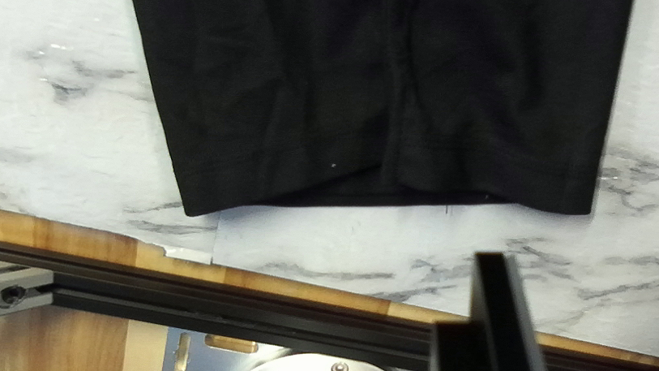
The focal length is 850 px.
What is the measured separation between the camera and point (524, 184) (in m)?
0.405

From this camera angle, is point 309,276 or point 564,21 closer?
point 564,21

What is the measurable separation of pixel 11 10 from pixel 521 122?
0.762 feet

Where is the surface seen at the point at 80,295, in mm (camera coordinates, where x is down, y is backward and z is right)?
(56, -435, -124)

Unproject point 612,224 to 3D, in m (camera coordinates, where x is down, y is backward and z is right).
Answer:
(0.020, -0.423, 0.143)

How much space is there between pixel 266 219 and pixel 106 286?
0.288 ft

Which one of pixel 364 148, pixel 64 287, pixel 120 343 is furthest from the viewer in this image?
pixel 120 343

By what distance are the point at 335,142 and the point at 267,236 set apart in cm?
6.4

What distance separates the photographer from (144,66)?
401 millimetres

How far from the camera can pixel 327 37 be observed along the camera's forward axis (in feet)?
1.275

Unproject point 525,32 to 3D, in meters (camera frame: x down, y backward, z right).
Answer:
(-0.067, -0.382, 0.088)

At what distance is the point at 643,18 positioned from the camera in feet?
1.259

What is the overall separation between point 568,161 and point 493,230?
0.175 feet

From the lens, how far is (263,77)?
0.392 meters

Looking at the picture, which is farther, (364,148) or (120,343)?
(120,343)

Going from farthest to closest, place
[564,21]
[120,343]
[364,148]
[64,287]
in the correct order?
[120,343] > [64,287] > [364,148] > [564,21]

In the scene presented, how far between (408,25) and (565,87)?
77mm

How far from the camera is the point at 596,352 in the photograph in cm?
46.0

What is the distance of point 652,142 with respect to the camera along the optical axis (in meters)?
0.406

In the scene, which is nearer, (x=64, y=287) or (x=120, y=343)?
(x=64, y=287)

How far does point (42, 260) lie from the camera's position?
1.437 ft

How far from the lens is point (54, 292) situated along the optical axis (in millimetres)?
434

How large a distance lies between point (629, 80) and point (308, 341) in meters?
0.207
